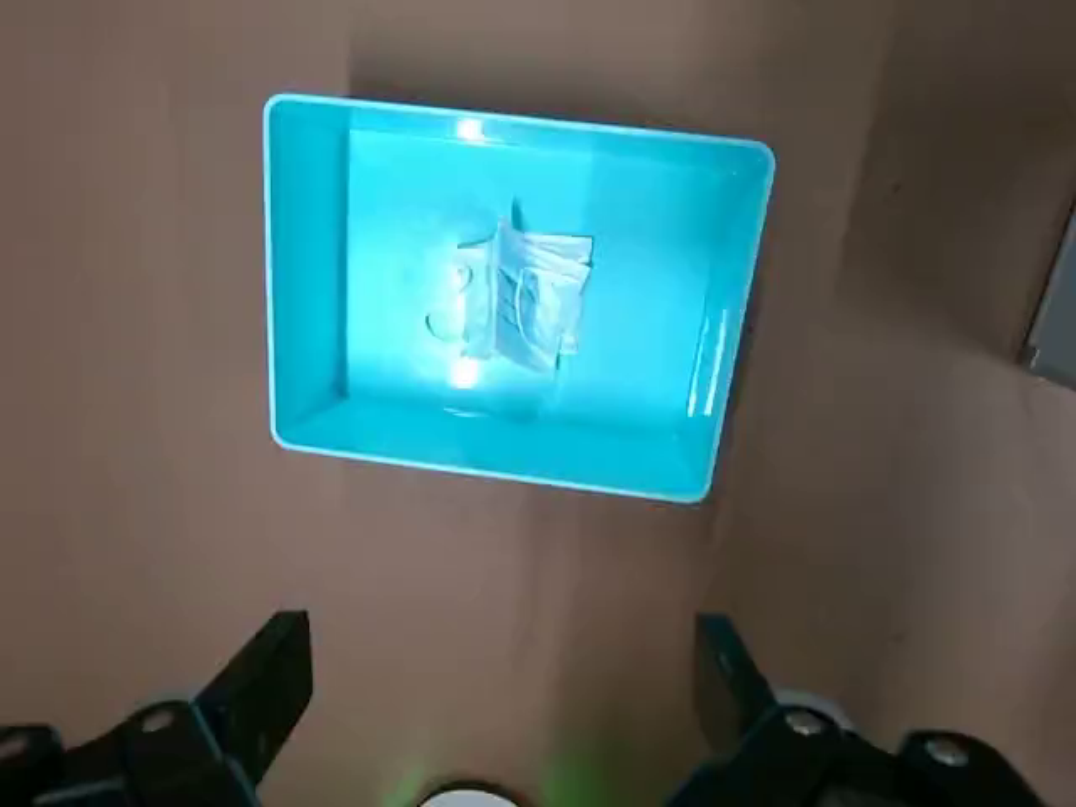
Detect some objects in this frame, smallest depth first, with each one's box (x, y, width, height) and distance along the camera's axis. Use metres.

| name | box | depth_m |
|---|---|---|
| blue plastic tray | [264, 96, 511, 405] | 0.510 |
| crumpled face mask | [457, 219, 135, 153] | 0.515 |

